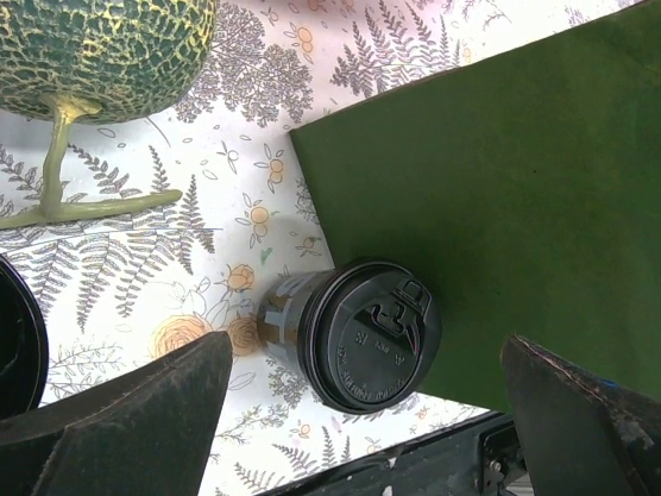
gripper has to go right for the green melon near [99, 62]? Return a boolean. false
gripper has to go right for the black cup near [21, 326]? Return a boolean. false
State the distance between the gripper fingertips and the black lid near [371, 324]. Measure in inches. 4.0
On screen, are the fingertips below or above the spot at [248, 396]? above
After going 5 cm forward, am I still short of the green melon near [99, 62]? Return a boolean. true
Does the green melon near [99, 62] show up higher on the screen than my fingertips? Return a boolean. true
